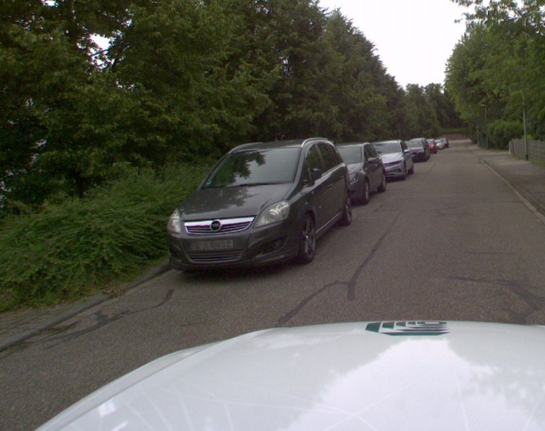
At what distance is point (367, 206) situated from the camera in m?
11.1

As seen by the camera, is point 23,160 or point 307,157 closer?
point 307,157

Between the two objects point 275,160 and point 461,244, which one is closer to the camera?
point 461,244

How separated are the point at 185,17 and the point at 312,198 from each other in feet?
22.7

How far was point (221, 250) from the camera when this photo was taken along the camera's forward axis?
6.04 metres

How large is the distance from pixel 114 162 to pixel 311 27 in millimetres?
11881

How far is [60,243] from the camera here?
695 centimetres

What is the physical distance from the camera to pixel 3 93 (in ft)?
30.8

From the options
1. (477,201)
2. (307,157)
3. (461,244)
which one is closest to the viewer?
(461,244)

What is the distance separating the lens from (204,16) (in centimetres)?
993

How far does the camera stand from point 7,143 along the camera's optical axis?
11.9 m

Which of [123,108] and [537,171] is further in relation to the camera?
[537,171]

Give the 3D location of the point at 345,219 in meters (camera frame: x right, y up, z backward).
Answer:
(1.35, -0.08, -8.98)

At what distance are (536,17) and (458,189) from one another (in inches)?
191

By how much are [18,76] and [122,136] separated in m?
1.79

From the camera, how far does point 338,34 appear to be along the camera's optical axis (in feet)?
105

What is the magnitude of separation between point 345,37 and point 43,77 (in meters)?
25.6

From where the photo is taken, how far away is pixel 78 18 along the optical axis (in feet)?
37.1

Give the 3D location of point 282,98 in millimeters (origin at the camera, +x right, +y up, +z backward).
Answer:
(441, 4093, -17817)

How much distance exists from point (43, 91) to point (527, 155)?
20.5 meters

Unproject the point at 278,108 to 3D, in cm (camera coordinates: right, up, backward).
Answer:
(34, 394, -1890)

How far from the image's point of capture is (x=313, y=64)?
19.3 metres

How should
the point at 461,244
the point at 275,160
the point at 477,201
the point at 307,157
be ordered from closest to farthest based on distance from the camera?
the point at 461,244
the point at 307,157
the point at 275,160
the point at 477,201
